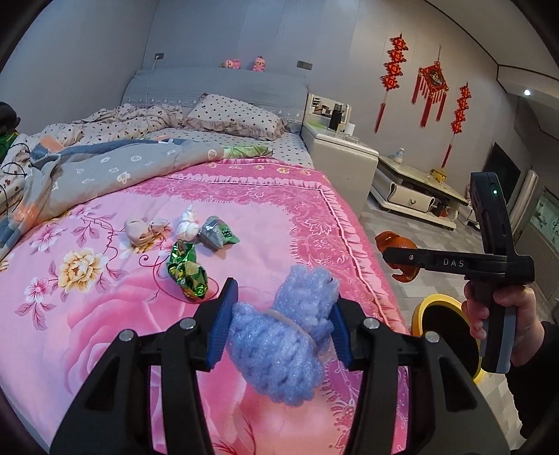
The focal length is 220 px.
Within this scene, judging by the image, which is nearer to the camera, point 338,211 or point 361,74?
point 338,211

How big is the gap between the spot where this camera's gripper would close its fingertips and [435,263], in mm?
149

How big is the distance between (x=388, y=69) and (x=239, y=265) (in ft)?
8.92

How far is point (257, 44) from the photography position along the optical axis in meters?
1.68

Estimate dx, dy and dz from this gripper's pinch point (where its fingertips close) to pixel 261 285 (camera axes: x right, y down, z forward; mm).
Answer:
(-30, 55, 192)

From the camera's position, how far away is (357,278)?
1.203 feet

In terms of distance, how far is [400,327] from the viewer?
11.02 inches

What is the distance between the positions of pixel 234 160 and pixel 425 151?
2697 mm

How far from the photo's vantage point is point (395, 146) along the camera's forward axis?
7.516ft

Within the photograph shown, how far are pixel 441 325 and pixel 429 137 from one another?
108.74 inches

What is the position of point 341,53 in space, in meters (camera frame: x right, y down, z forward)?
(0.675, -1.911, 1.723)

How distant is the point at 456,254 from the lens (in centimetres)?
14.3

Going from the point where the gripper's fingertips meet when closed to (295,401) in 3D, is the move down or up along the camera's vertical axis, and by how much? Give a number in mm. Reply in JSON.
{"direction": "down", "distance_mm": 45}

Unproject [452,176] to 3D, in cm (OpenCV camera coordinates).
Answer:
(265.5, -77.5, 245.2)

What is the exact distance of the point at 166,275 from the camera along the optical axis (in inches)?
11.78

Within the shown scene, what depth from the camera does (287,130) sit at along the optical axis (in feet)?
6.14

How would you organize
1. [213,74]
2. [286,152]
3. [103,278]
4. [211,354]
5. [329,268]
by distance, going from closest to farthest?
[211,354], [103,278], [329,268], [286,152], [213,74]

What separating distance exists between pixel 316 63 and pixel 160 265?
8.007 ft

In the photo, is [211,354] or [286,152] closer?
[211,354]

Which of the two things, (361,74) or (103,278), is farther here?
(361,74)

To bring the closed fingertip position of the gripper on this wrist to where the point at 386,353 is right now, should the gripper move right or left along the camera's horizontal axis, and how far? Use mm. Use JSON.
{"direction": "right", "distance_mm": 37}

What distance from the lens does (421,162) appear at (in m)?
2.38

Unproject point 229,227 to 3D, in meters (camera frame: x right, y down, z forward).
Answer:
(-0.099, 0.001, 0.406)

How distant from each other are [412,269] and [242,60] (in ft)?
8.19

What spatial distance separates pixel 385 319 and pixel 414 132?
2791mm

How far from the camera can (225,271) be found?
33.8 cm

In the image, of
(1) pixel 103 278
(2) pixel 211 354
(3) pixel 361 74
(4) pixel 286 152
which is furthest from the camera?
(3) pixel 361 74
